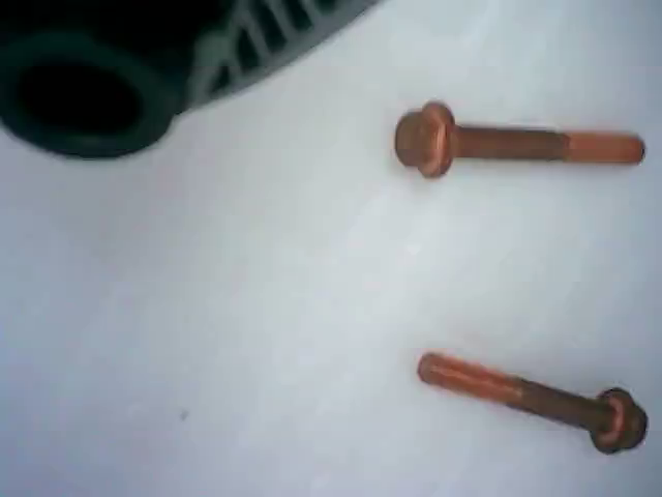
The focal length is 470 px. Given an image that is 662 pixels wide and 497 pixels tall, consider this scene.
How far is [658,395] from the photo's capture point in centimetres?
20.2

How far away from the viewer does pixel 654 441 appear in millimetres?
201

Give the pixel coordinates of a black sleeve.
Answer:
(72,98)
